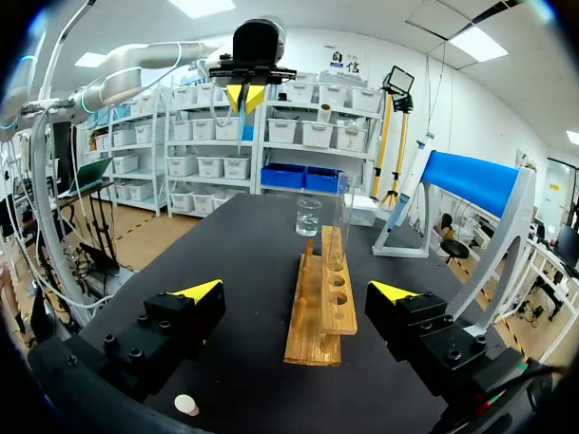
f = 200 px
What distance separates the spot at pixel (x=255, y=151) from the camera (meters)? Maybe 1.890 meters.
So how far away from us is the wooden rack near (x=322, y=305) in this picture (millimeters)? About 191 millimeters.
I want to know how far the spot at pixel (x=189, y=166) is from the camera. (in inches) It's 82.3 inches away.
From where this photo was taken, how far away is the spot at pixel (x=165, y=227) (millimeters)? Approximately 2032 millimeters.
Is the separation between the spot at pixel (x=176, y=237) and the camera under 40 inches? no
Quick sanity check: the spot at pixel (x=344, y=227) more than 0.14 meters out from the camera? yes
